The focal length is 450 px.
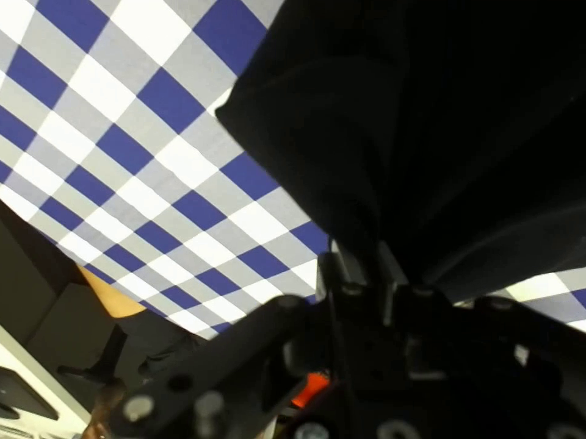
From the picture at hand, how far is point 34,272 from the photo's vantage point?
1.95m

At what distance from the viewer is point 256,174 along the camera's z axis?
1.235 feet

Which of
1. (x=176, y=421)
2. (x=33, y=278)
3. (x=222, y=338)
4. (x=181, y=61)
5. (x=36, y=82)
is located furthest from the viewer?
(x=33, y=278)

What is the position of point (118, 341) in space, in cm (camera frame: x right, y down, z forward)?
(-51.0, 35.8, 129.1)

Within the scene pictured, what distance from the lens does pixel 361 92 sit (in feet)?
0.59

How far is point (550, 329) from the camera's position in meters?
0.11

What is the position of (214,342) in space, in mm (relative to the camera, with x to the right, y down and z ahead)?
(-18, 28, 102)

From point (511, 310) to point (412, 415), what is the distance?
0.06 m

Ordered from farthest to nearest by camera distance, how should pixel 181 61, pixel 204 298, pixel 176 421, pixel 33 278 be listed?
pixel 33 278 > pixel 204 298 > pixel 181 61 > pixel 176 421

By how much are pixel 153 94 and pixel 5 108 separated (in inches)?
6.00

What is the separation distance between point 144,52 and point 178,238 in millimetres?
207

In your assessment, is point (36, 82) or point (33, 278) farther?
point (33, 278)

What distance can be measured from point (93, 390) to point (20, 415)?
0.30 m

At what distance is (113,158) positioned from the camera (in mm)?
401

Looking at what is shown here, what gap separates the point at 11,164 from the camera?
439mm

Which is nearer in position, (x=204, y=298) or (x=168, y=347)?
(x=204, y=298)

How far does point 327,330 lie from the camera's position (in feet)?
0.40

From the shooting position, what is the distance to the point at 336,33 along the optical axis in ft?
0.65

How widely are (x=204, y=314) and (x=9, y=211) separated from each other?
1.58m

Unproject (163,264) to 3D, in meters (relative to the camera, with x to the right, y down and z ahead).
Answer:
(-0.150, 0.052, 0.511)

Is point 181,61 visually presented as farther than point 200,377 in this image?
Yes

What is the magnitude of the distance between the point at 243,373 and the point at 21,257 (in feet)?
6.97

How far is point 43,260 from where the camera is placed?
1.98 meters
